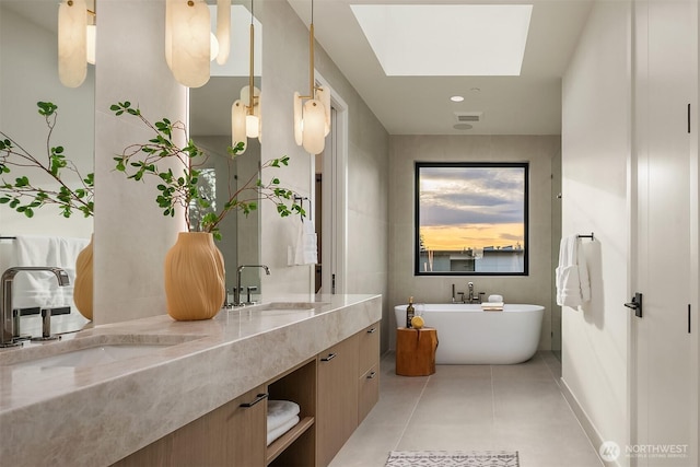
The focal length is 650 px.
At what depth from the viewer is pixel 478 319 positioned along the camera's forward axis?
6.37 metres

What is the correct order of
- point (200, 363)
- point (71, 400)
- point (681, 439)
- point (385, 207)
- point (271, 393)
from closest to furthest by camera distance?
point (71, 400)
point (200, 363)
point (681, 439)
point (271, 393)
point (385, 207)

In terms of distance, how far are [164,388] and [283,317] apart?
1.05 meters

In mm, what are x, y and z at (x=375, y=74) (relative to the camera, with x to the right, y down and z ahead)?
(201, -1243, 5086)

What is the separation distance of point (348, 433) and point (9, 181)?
6.98ft

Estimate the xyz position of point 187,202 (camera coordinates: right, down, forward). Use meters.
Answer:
(-0.61, -0.12, 2.45)

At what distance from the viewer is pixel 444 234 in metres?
7.68

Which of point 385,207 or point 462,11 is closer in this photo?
point 462,11

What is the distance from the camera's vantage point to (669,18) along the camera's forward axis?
225 centimetres

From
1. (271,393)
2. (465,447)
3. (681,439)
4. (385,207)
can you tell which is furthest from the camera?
(385,207)

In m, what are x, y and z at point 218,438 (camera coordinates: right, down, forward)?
(-0.35, 0.55, 1.74)

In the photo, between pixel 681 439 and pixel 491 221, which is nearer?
pixel 681 439

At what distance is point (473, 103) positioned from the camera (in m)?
6.00

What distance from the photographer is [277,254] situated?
143 inches

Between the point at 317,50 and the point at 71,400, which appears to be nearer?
the point at 71,400

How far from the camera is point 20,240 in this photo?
66.6 inches

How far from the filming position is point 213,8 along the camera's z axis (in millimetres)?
2910

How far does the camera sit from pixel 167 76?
2549 mm

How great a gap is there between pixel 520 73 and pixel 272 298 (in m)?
2.78

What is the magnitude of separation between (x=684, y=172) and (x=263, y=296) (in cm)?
206

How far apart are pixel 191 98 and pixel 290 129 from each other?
3.83ft

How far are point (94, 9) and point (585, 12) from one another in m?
2.79

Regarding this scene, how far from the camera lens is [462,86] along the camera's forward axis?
17.7ft
